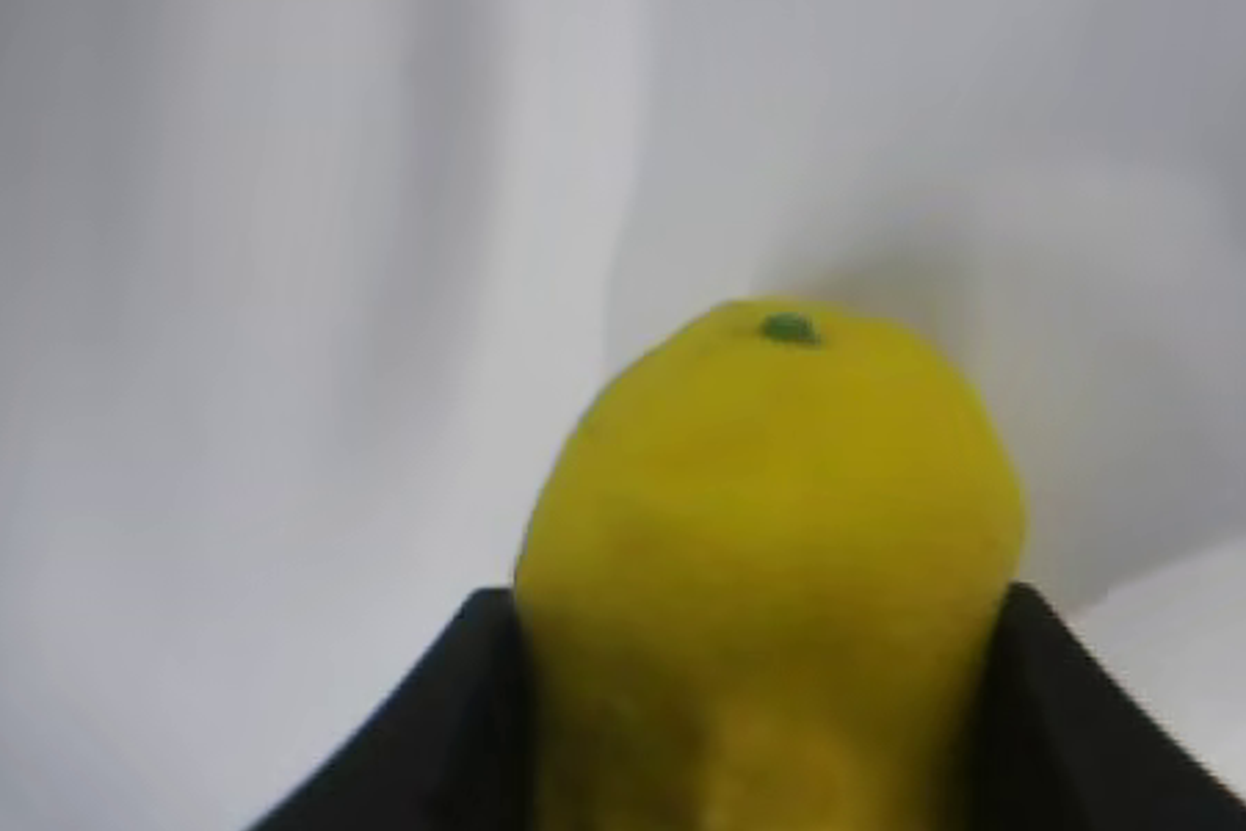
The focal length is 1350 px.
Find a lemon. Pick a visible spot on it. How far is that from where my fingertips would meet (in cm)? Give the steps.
Where the fingertips would meet: pixel (747, 678), depth ≈ 12.1 cm
Lemon: pixel (774, 534), depth ≈ 10.0 cm
Ahead = object depth - fingertip depth = 10.0 - 12.1 = -2.1 cm
Right of the fingertips ≈ 0.2 cm
Down from the fingertips ≈ -1.5 cm
Straight-line distance = √(ahead² + right² + down²) = √((-2.1)² + 0.2² + (-1.5)²) = 2.6 cm
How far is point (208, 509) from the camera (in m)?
0.171
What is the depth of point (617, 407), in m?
0.112
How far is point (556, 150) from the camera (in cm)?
14.3
